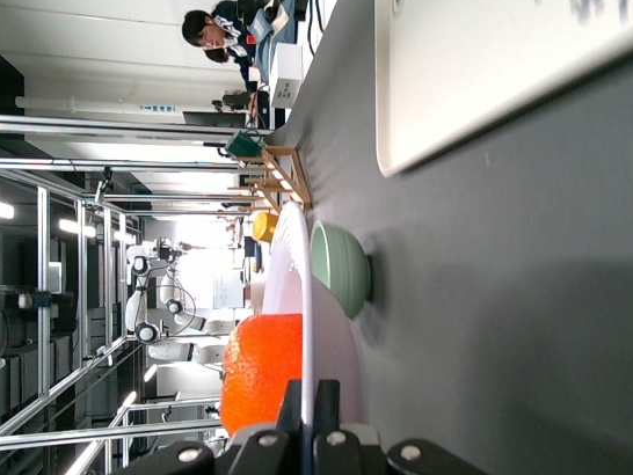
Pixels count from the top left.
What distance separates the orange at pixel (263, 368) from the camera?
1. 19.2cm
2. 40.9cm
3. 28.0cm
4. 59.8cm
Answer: 1.
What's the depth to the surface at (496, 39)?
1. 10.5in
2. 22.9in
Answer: 1.
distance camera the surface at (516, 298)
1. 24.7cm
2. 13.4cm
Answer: 1.
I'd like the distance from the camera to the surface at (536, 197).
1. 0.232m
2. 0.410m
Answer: 1.
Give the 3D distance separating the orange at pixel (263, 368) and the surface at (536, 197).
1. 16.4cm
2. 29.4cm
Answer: 1.
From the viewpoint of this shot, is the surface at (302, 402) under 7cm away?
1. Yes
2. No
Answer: 2.
